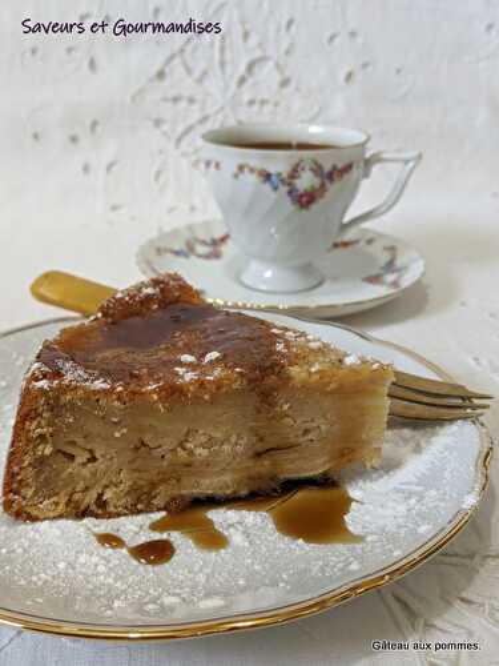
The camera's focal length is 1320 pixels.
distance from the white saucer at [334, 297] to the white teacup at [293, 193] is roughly five centimetres
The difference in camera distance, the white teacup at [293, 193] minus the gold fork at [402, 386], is eleven centimetres.
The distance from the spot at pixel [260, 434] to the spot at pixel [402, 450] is five centimetres.
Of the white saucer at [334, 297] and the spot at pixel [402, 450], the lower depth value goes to the spot at pixel [402, 450].
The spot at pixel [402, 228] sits seventy-one centimetres from the camera.
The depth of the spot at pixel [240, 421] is forty-three centimetres.
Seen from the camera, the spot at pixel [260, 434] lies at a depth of forty-three centimetres.
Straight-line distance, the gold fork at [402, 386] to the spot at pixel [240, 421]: six centimetres.
